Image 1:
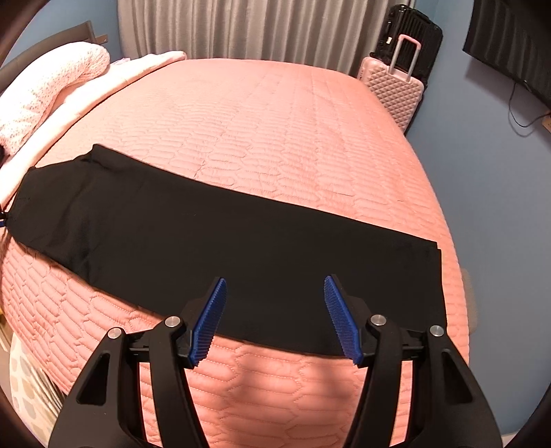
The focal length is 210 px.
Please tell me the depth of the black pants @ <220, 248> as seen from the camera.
255 mm.
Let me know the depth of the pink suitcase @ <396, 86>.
976 mm.
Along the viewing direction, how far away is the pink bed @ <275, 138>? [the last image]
421 mm.
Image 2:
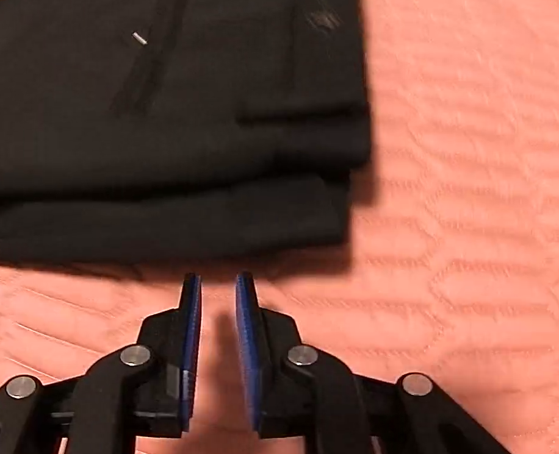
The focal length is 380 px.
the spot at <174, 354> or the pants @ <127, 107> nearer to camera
The spot at <174, 354>.
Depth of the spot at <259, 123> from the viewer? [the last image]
148 mm.
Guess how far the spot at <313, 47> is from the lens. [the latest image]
160 mm.
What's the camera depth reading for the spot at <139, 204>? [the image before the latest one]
273 mm.
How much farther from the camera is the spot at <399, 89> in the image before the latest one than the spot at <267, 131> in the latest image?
839 mm.
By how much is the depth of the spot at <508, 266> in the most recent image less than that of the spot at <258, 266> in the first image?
105 mm.
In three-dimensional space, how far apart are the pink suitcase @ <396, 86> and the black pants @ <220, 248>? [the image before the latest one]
1424 mm.
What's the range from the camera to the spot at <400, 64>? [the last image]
197 mm.
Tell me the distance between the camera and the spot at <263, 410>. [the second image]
68 mm.
